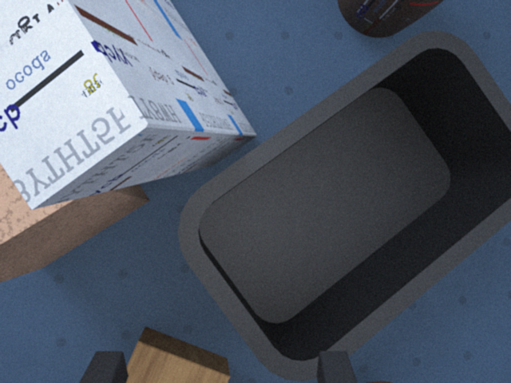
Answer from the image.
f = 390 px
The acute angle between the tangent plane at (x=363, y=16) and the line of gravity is 6°.
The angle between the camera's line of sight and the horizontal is 82°.
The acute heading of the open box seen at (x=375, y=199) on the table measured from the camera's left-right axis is 36°.
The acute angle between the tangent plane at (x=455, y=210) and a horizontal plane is 90°.
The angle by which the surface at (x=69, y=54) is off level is 19°.
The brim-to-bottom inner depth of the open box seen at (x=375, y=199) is 51 mm.
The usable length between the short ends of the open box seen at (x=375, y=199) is 128 mm.
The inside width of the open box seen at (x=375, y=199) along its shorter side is 69 mm.
